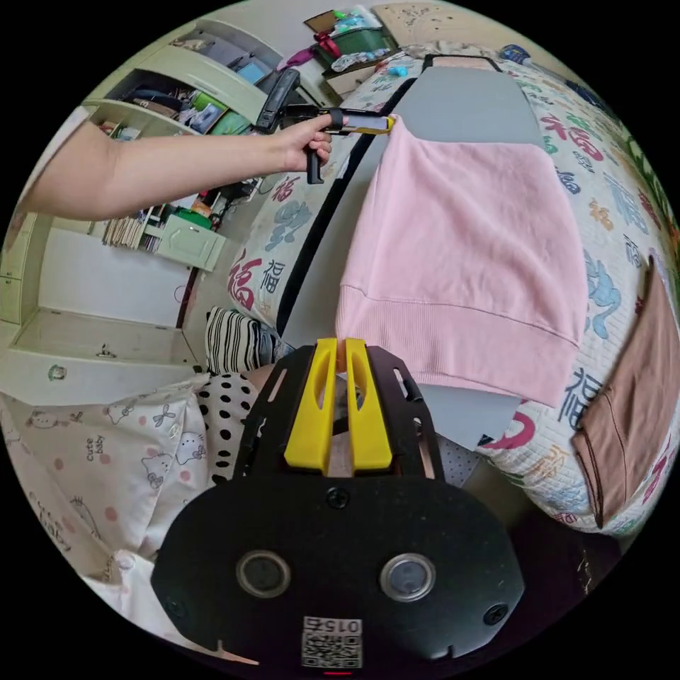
Which sits closer to the camera, the spot at (515,423) or the spot at (431,499), in this frame? Format: JSON -> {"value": "spot at (431,499)"}
How far back from the lens is the spot at (246,484), in cm? Format: JSON -> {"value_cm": 5}
Say the depth of the spot at (287,496). I need it in cm. Format: JSON -> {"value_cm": 4}
